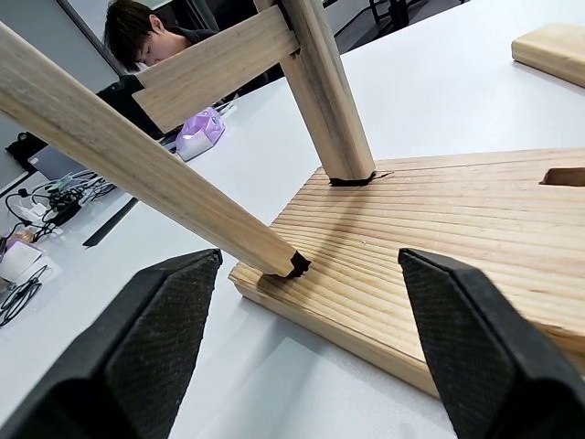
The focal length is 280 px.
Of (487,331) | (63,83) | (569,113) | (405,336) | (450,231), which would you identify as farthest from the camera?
(569,113)

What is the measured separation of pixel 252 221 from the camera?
14.0 centimetres

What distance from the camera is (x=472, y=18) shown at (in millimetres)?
405

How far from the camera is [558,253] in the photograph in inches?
4.30

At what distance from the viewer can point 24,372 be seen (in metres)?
0.306

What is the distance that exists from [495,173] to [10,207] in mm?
1556

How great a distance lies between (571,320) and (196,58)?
0.596 feet

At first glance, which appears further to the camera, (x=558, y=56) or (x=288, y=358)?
(x=558, y=56)

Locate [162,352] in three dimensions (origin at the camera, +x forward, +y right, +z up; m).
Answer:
(0.064, -0.032, -0.026)

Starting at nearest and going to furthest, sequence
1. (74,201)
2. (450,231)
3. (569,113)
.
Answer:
(450,231) → (569,113) → (74,201)

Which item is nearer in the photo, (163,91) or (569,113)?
(163,91)

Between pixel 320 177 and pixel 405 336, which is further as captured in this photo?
pixel 320 177

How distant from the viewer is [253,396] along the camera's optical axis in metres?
0.155

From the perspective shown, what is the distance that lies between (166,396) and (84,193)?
1.334m

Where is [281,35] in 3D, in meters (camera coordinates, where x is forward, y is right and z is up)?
(0.158, -0.011, 0.115)

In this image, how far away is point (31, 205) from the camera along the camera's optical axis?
1.102 meters

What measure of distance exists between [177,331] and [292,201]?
0.589ft

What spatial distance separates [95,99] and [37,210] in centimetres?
137.6

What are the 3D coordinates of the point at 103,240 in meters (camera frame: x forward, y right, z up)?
(0.520, -0.371, -0.007)

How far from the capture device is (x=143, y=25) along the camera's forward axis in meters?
0.927

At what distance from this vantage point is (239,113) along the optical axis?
75.7 cm

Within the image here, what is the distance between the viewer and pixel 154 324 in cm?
6.1
